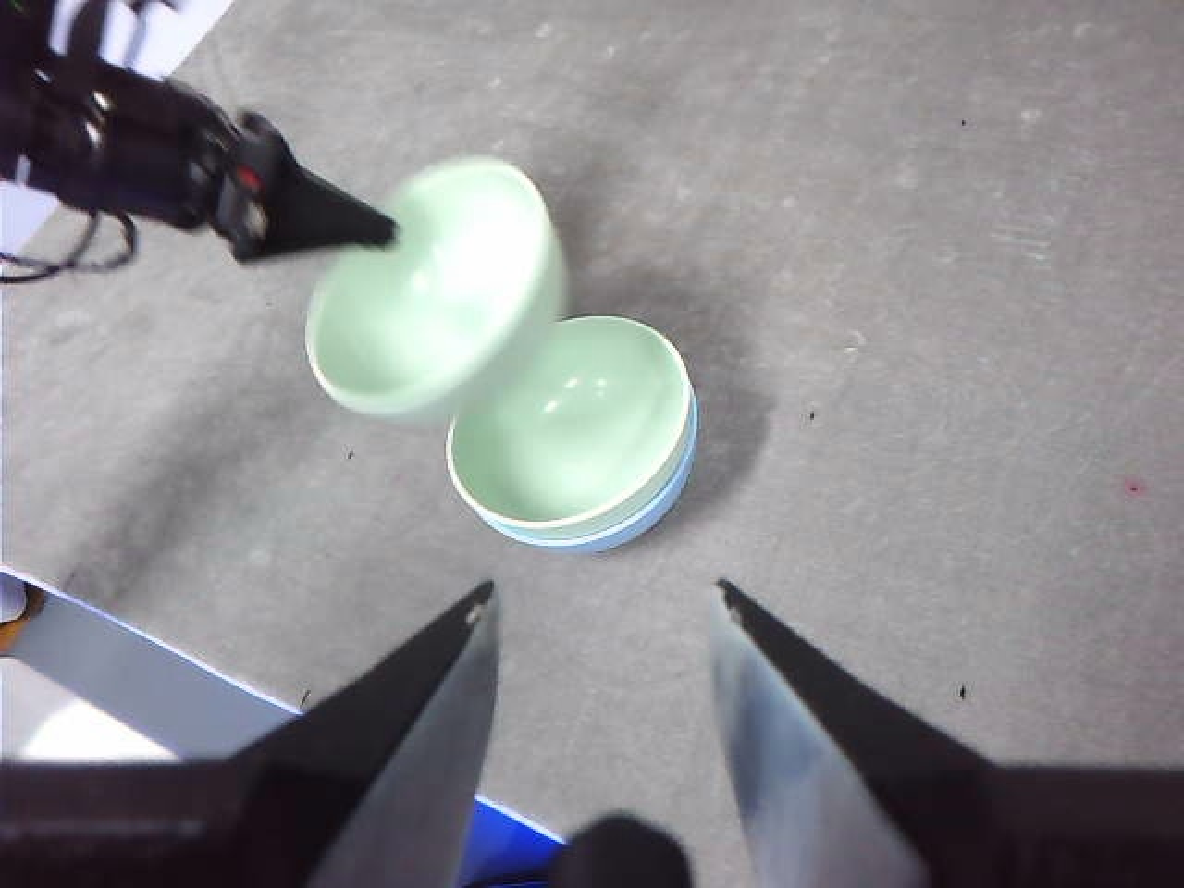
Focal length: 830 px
Input: the top green bowl seen at <426, 322> how wide
(Unit: centimetres) Tell me briefly.
Output: 13.8 centimetres wide.
Input: Along the viewing direction, how far away is the top green bowl seen at <426, 322>, in centimetres? Tell me briefly.
Output: 47.0 centimetres, roughly.
